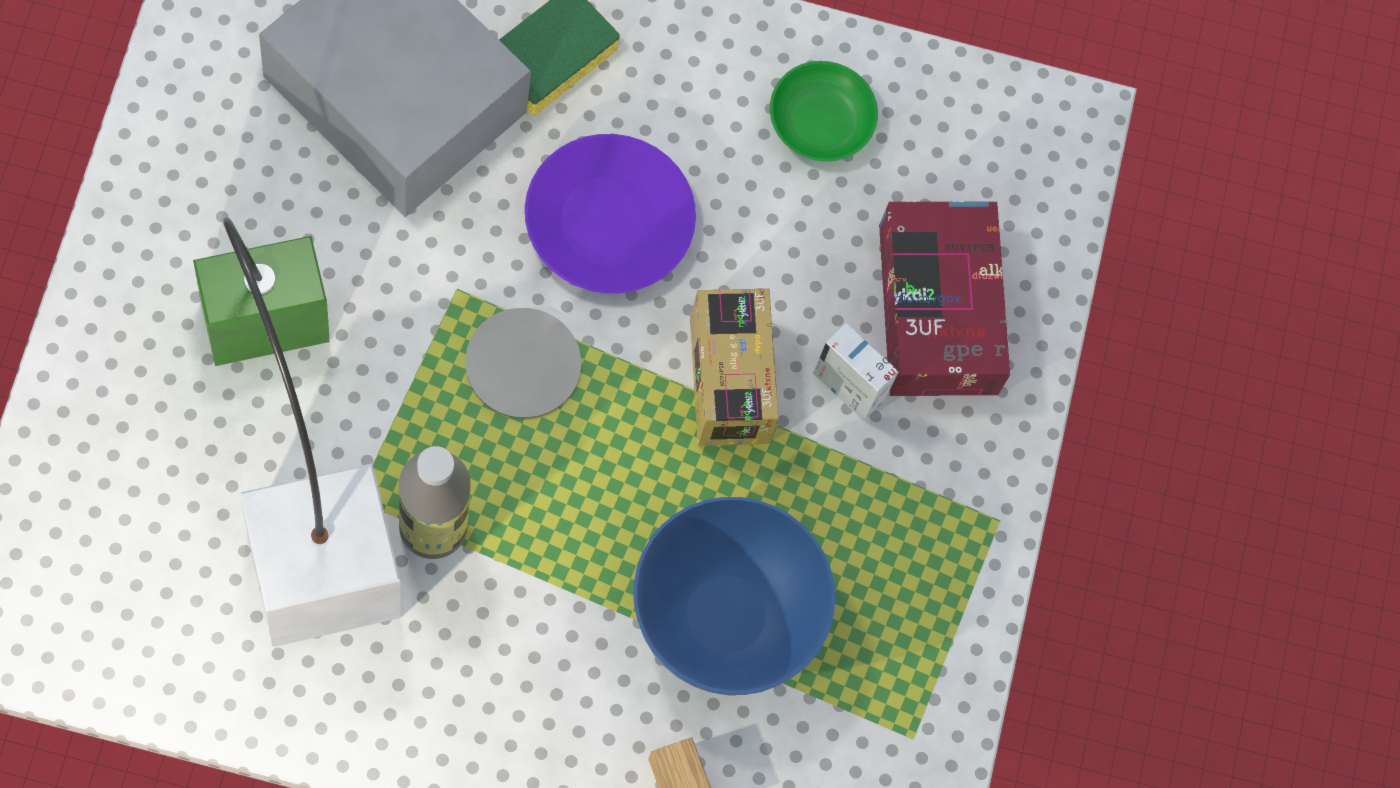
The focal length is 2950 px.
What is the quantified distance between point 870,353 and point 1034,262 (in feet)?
0.747

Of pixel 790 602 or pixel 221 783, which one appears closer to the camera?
pixel 790 602

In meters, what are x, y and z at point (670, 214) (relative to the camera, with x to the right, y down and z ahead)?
(-0.027, -0.165, 2.713)

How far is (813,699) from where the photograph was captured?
259.4cm

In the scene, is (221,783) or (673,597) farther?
(221,783)

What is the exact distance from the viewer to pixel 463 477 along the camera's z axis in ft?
8.117

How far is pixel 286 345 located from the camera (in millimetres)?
2631

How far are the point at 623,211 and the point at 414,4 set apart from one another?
267 mm

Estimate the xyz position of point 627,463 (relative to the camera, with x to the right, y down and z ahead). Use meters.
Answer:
(-0.065, 0.062, 2.645)

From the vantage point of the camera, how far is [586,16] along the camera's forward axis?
9.002 feet

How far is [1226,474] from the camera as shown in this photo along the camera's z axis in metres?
3.559

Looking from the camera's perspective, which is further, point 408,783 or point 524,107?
point 524,107

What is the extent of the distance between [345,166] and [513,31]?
0.655 feet

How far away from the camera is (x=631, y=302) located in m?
2.694

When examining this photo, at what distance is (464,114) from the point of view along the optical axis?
2634 mm

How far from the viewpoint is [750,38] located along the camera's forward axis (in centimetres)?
278.8

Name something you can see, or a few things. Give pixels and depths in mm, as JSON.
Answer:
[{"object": "plate", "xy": [610, 213], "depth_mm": 2715}]

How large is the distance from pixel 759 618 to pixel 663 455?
0.172 metres
